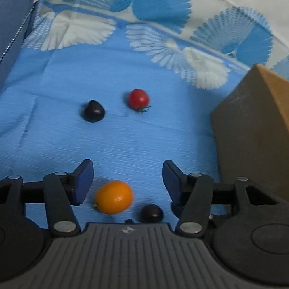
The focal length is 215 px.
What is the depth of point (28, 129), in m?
0.244
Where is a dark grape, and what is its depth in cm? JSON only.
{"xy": [151, 212], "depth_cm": 21.8}
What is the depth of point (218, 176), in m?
0.308
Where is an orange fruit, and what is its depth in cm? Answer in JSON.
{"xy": [113, 196], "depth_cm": 20.6}
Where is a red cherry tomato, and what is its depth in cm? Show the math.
Location: (138, 99)
Edges: (126, 100), (150, 100)
Apparent size = 150 − 126 = 24 px
Actual size ≈ 3.4 cm
Depth = focal length × actual size / apparent size = 215 × 3.4 / 24 = 30.5 cm
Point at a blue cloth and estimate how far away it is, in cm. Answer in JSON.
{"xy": [66, 138], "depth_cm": 25.8}
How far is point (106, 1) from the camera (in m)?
0.408
